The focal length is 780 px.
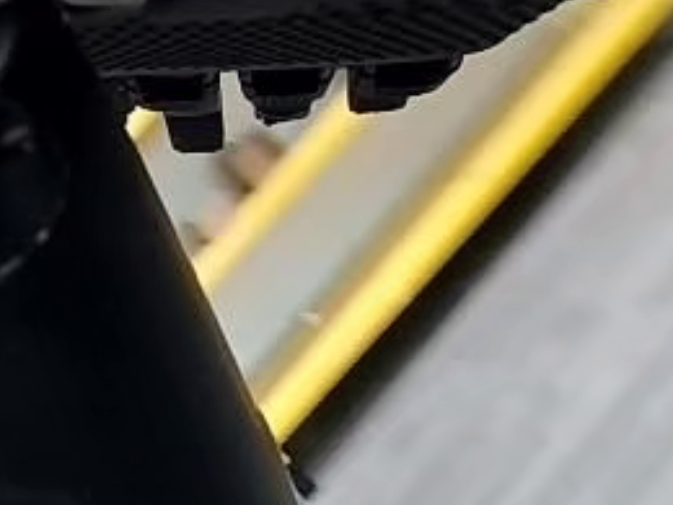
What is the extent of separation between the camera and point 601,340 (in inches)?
50.61

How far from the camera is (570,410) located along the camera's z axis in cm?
123.0

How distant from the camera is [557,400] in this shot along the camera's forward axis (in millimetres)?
1259

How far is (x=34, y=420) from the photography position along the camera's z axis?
63 millimetres

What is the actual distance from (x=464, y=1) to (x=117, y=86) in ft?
0.157

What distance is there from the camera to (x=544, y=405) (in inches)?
49.83

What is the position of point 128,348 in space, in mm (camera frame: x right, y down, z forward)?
(-18, 8, 67)

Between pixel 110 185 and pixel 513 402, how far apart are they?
129.8 cm

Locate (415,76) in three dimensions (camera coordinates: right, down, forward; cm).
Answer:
(1.1, -2.5, 11.5)

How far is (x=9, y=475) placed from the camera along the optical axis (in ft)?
0.211

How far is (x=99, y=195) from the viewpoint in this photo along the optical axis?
0.065 metres

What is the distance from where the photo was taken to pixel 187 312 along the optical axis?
2.94 inches

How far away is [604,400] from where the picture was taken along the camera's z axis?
120.5 centimetres

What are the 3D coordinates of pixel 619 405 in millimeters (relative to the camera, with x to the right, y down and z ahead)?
(384, 212, 1182)
